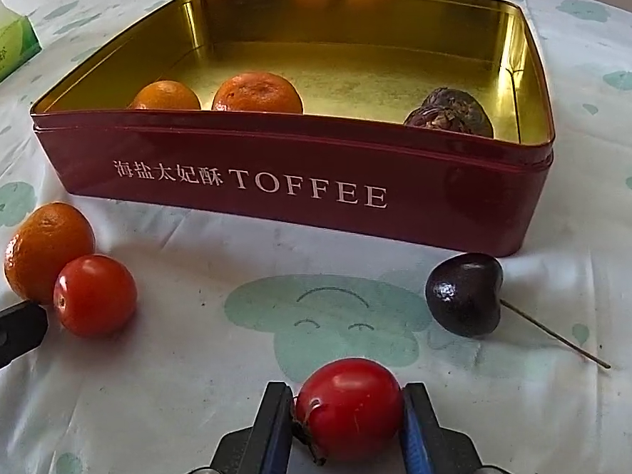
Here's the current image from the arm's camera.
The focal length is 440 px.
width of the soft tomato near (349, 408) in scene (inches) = 1.1
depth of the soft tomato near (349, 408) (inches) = 4.2
